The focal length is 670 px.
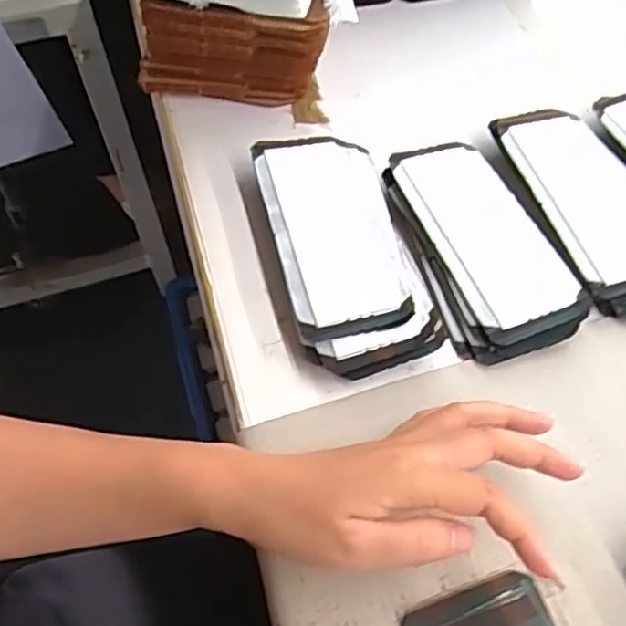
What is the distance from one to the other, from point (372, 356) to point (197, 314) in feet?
2.35

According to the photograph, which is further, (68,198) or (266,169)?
(68,198)

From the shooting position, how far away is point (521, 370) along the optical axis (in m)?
0.41

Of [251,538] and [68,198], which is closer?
[251,538]

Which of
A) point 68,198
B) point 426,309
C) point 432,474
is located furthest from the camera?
point 68,198

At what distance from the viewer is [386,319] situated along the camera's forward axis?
402 mm

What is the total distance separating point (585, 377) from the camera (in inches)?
15.89

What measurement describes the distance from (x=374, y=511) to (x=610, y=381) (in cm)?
18.8

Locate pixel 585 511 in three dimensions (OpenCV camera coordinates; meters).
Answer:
(0.150, 0.109, 0.364)

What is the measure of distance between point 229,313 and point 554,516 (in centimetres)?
22.6

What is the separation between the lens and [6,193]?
3.862ft

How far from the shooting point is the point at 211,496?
0.32 metres

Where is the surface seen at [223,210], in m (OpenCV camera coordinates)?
(-0.062, -0.073, 0.478)

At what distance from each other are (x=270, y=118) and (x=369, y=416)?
257 millimetres

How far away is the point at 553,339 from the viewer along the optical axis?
1.336ft

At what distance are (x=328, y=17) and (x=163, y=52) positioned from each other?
0.13m

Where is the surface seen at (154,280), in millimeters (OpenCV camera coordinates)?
(-270, -58, 1186)

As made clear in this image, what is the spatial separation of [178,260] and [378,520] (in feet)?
2.97

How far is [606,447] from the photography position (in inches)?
15.06

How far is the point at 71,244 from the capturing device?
1.25 meters

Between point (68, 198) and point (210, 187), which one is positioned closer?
point (210, 187)

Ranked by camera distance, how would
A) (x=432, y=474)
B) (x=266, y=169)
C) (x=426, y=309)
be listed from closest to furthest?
(x=432, y=474), (x=426, y=309), (x=266, y=169)

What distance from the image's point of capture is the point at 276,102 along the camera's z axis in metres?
0.54
